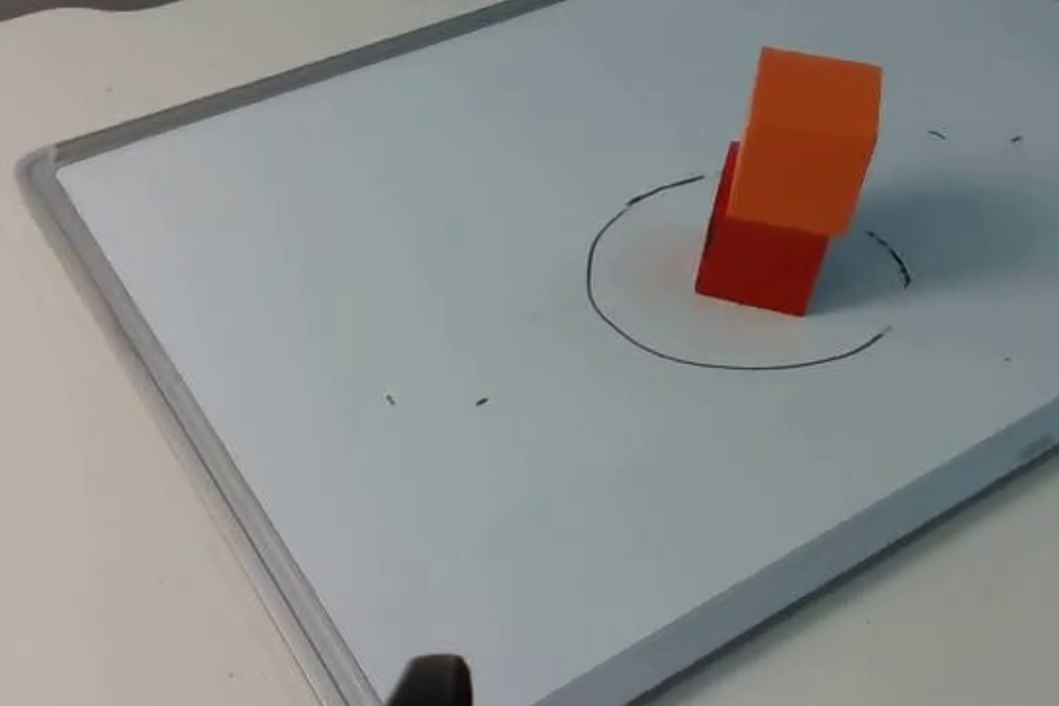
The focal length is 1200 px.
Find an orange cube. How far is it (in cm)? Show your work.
Location: (811, 130)
Opposite edges: (787, 227), (827, 60)
Apparent size = √((827 − 787)² + (227 − 60)²) = 172 px
Actual size ≈ 6.9 cm
Distance from the camera = focal length × actual size / apparent size = 1200 × 6.9 / 172 = 48.1 cm
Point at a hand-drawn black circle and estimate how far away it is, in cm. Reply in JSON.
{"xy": [864, 345], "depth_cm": 53.2}
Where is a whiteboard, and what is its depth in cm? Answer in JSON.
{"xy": [394, 266], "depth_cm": 55.6}
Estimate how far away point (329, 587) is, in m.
0.443
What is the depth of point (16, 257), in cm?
56.2
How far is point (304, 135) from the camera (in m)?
0.620
